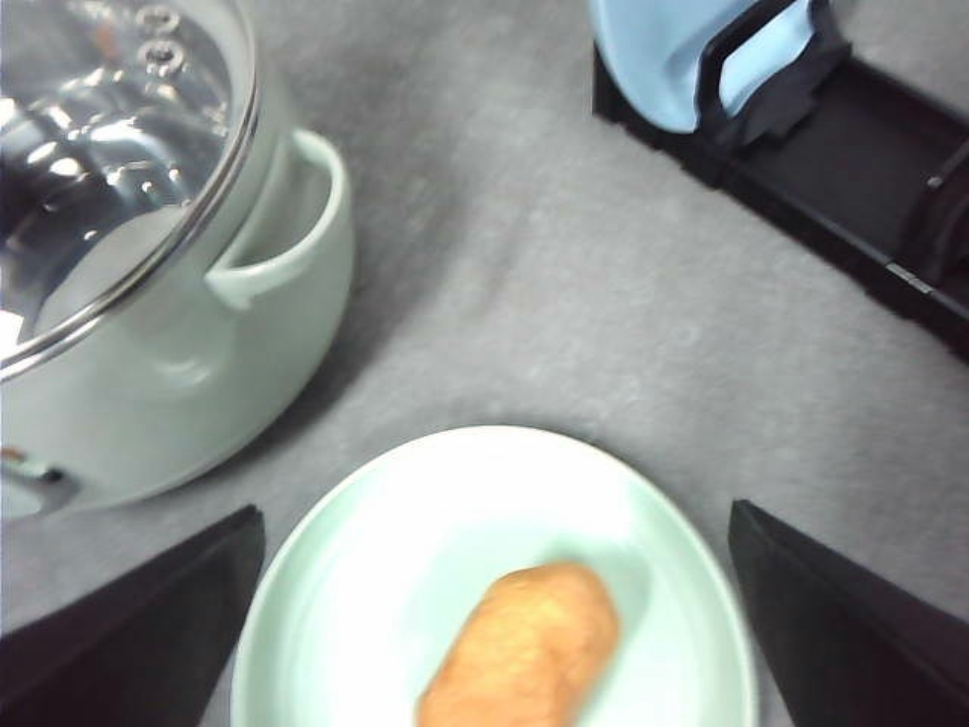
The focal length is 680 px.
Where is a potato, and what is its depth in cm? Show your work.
Pixel: (526, 659)
Edge pixels: (464, 624), (586, 696)
Span in pixels = sqrt((586 - 464)^2 + (696 - 624)^2) = 142 px
Actual span ≈ 4.9 cm
Depth = focal length * actual span / span in pixels = 680 * 4.9 / 142 = 23.5 cm
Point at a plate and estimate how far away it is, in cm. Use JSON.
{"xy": [365, 599], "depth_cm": 30.5}
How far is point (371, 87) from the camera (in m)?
0.451
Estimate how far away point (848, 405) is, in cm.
32.4
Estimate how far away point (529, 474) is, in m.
0.314
